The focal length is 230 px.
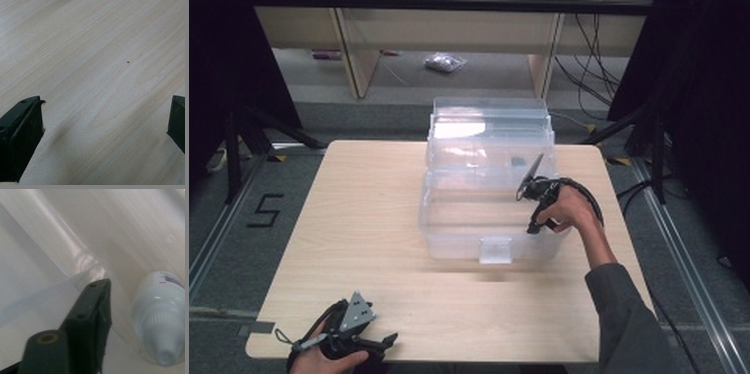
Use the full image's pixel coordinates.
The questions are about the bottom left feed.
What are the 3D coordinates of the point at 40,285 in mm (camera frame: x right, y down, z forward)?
(-35, 3, 171)

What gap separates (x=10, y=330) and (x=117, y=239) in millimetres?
103

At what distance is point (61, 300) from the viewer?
170 millimetres

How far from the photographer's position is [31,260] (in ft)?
0.55

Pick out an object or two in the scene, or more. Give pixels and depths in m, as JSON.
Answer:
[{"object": "small white dropper bottle", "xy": [163, 313], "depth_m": 0.075}]

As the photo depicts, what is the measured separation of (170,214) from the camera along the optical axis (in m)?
0.14

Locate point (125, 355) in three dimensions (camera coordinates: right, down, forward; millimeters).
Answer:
(24, 54, 169)

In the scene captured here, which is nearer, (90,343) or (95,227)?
(90,343)

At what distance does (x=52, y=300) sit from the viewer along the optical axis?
0.562 feet

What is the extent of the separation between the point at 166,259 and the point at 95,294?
76 mm

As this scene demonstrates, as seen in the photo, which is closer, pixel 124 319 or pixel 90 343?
pixel 90 343

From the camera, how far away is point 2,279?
0.18m

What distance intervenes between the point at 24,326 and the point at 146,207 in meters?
0.12

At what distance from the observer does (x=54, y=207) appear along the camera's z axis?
157 mm

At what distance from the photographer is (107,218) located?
151 mm

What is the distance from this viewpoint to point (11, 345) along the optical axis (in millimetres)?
186

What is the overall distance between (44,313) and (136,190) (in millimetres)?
105

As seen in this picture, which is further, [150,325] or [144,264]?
[144,264]
